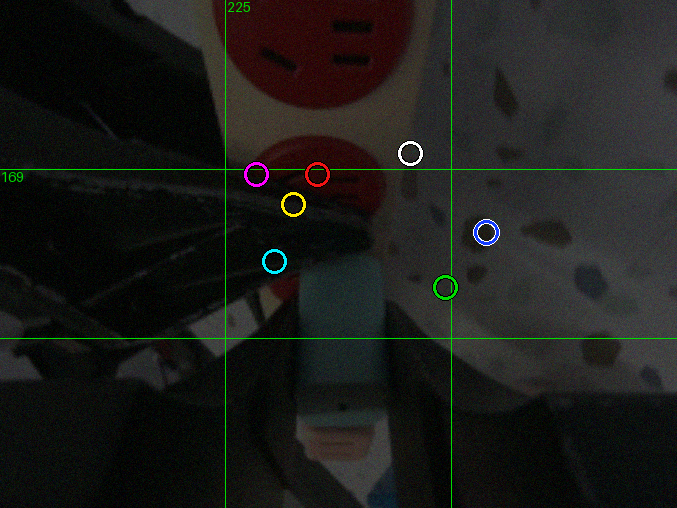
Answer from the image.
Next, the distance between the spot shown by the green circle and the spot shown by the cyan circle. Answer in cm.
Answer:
Going straight from the spot shown by the green circle to the spot shown by the cyan circle covers 12 centimeters.
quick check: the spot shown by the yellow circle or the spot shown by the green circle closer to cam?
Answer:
Between the spot shown by the yellow circle and the spot shown by the green circle, the one more in the foreground is the spot shown by the yellow circle.
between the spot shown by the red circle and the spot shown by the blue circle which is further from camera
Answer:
Comparing the spot shown by the blue circle and the spot shown by the red circle, the more distant object is the spot shown by the blue circle.
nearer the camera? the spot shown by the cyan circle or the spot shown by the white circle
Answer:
Looking at the spot shown by the cyan circle and the spot shown by the white circle, what sits nearer the lens is the spot shown by the cyan circle.
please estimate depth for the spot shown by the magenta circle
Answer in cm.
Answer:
By my estimate, the spot shown by the magenta circle is 10 centimeters from the camera.
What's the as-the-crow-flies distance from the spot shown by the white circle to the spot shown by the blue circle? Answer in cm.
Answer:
Taking depth into account, the spot shown by the white circle and the spot shown by the blue circle are 5 centimeters apart.
